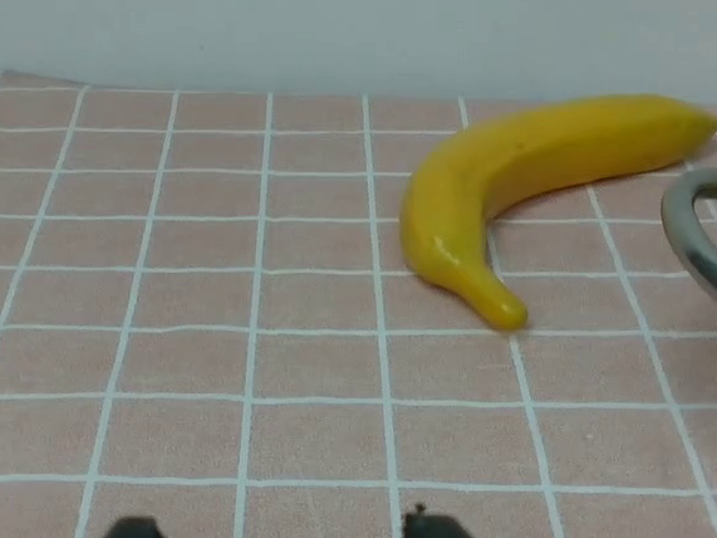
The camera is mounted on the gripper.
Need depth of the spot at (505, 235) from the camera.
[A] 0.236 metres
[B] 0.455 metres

B

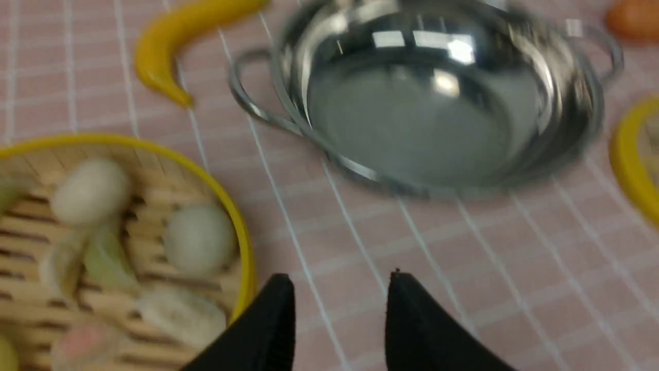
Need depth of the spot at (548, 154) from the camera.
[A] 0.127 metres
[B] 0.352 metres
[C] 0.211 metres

B

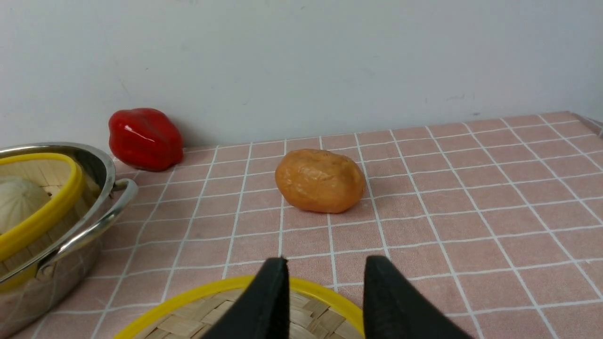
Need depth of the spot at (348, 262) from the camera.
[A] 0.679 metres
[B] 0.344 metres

B

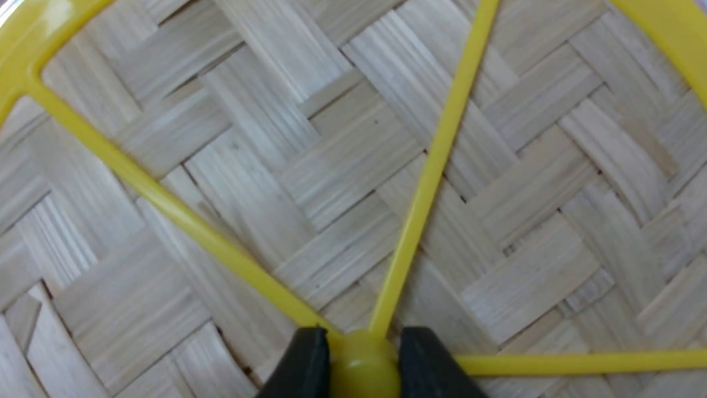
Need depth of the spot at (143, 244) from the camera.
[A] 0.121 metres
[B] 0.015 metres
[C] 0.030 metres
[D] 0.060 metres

A

